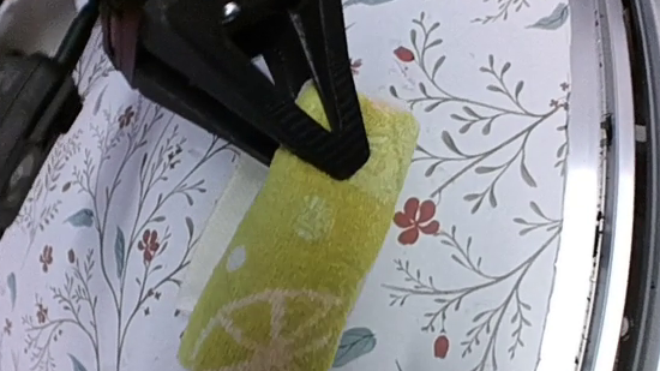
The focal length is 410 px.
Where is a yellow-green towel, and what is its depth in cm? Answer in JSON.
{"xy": [259, 341], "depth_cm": 10.9}
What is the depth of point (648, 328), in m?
0.124
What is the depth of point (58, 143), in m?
0.240
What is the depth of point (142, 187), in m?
0.202
